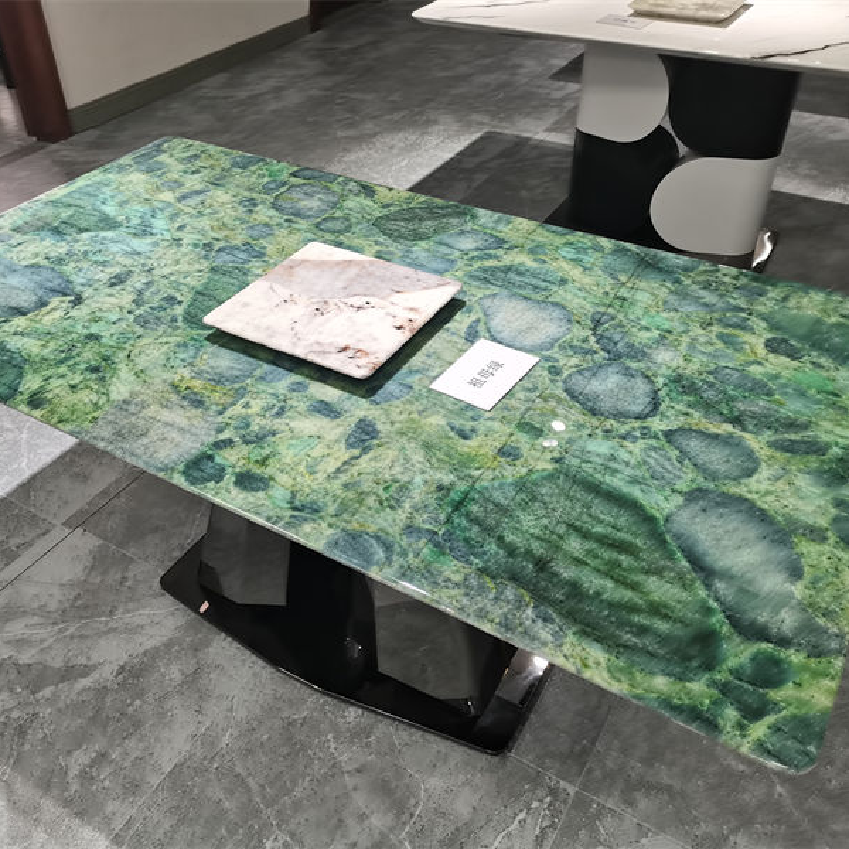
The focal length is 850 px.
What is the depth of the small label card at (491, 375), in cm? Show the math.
Endpoints: (430, 386), (539, 359)
Actual span ≈ 16.4 cm
Span in pixels = √((539 - 430)² + (386 - 359)²) = 112 px
Depth = focal length × actual span / span in pixels = 850 × 16.4 / 112 = 124.5 cm
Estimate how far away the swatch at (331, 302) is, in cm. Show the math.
Endpoints: (202, 319), (460, 284)
Actual span ≈ 42.0 cm
Span in pixels = √((460 - 202)² + (319 - 284)²) = 260 px
Depth = focal length × actual span / span in pixels = 850 × 42.0 / 260 = 137.3 cm
